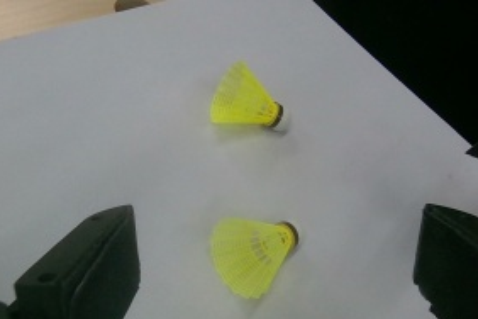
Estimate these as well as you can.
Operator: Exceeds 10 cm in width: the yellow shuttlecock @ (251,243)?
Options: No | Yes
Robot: No
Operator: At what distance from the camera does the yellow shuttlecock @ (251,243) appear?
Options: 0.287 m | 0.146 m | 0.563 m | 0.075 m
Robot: 0.287 m
